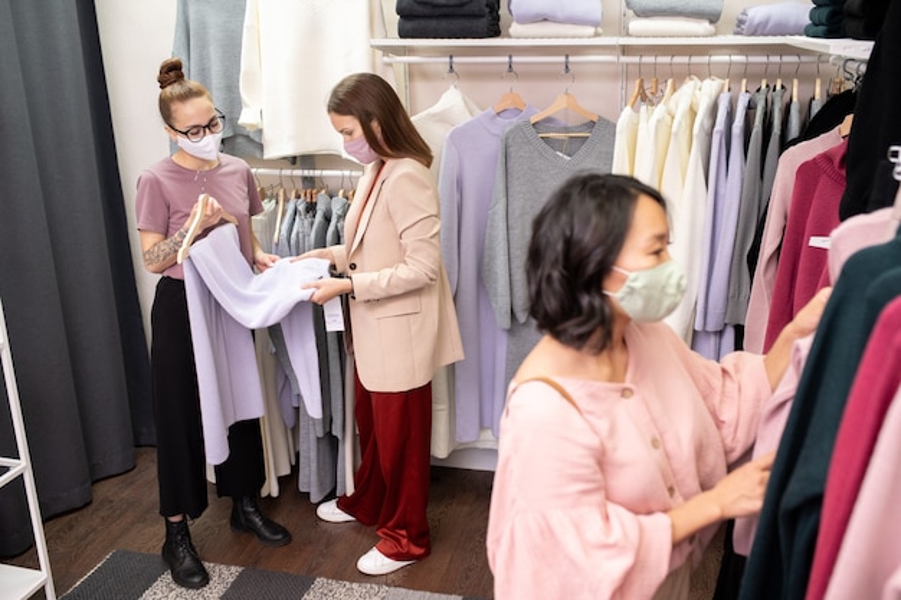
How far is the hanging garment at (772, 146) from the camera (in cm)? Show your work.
Endpoints: (780, 80), (761, 214)
Physical size ~ 41.8 cm
Size in pixels = sqrt((780 - 761)**2 + (214 - 80)**2) = 135 px
Focal length ~ 810 px
Depth = focal length * physical size / size in pixels = 810 * 41.8 / 135 = 250.8 cm
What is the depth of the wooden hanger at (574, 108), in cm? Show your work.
Endpoints: (529, 118), (598, 118)
Physical size ~ 23.8 cm
Size in pixels = 598 - 529 = 69 px
Depth = focal length * physical size / size in pixels = 810 * 23.8 / 69 = 279.4 cm
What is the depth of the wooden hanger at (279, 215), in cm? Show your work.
Endpoints: (280, 186), (274, 251)
Physical size ~ 24.5 cm
Size in pixels = sqrt((280 - 274)**2 + (251 - 186)**2) = 65 px
Depth = focal length * physical size / size in pixels = 810 * 24.5 / 65 = 305.3 cm
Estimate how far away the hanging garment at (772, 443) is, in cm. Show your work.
Endpoints: (798, 340), (735, 552)
Physical size ~ 35.8 cm
Size in pixels = sqrt((798 - 735)**2 + (552 - 340)**2) = 221 px
Depth = focal length * physical size / size in pixels = 810 * 35.8 / 221 = 131.2 cm
